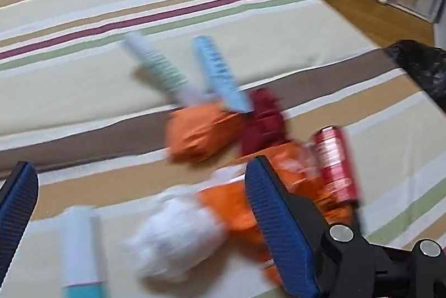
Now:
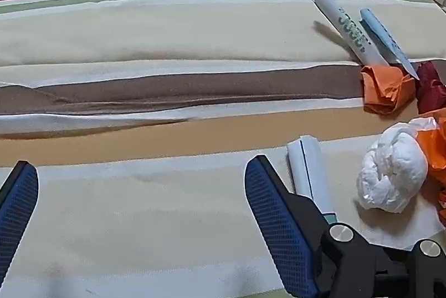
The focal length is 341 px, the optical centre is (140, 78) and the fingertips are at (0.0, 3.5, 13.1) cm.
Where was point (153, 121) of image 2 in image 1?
out of view
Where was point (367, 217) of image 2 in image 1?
[149, 284]
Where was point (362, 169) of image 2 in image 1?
[129, 239]
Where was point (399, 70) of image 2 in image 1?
[215, 108]
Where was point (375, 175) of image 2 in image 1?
[137, 247]
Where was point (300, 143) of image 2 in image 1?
[64, 216]
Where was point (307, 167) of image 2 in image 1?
[67, 242]
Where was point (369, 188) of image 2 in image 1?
[133, 260]
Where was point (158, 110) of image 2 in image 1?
out of view
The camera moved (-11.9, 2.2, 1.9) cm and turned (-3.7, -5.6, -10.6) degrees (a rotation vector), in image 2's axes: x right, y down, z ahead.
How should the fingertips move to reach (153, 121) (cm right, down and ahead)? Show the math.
In image 1: out of view, so can't triangulate
Estimated depth ≈ 18.9 cm
Right of the camera = (x − centre x) × depth ÷ focal length = (153 − 140) × 18.9 ÷ 341 = 0.7 cm
Down from the camera = (y − centre y) × depth ÷ focal length = (121 − 78) × 18.9 ÷ 341 = 2.4 cm
Offset = (right, down, depth) − fingertips = (0.7, 2.4, 18.9) − (0.0, 3.5, 13.1) = (0.7, -1.1, 5.8) cm
Between the fingers? no
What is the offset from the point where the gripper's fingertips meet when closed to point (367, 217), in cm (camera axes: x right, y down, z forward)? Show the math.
In image 1: (149, 284)
Lens distortion: too large to triangulate
Estimated depth ≈ 14.0 cm
Right of the camera ≈ 12.0 cm
Down from the camera ≈ 7.4 cm
Offset = (right, down, depth) − fingertips = (12.0, 7.4, 14.0) − (0.0, 3.5, 13.1) = (12.0, 3.9, 0.9) cm
Between the fingers? no
